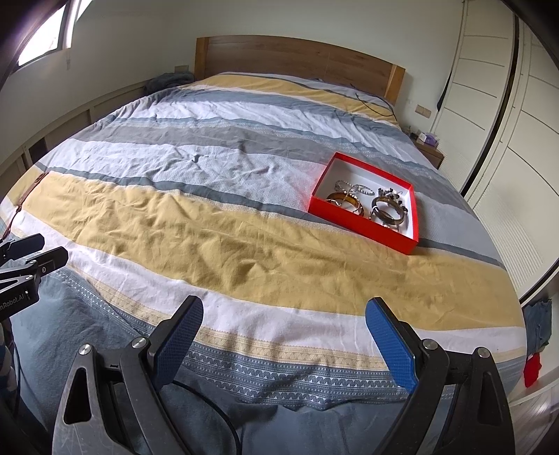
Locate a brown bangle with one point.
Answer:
(389, 214)

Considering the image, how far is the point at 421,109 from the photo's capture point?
1452 mm

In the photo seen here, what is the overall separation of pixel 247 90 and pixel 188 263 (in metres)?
1.343

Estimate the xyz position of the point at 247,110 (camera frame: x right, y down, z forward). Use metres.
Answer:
(-0.155, -0.533, 0.780)

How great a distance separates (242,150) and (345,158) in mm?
250

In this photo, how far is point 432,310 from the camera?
0.847 feet

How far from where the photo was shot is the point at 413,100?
4.655 feet

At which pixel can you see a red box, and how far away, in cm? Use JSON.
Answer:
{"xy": [363, 224], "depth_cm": 33.9}

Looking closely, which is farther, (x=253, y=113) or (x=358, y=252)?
(x=253, y=113)

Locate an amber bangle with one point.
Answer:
[346,202]

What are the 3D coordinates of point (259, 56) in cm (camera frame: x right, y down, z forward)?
(-21.4, -153.2, 132.5)

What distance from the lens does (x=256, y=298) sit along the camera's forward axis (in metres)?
0.249

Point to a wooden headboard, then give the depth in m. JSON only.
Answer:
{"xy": [297, 60], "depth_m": 1.325}

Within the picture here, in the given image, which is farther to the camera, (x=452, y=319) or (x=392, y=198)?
(x=392, y=198)

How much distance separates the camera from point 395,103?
4.662 ft

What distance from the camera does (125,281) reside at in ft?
0.713

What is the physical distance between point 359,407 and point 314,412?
0.157 ft

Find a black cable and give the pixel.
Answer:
(380, 115)

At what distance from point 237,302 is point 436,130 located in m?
2.243

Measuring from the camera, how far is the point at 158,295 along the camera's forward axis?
0.220 m

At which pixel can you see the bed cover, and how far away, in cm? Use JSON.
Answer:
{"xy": [210, 245], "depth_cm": 28.3}

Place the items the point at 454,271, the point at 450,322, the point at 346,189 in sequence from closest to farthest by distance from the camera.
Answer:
the point at 450,322, the point at 454,271, the point at 346,189

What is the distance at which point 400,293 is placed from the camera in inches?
10.84
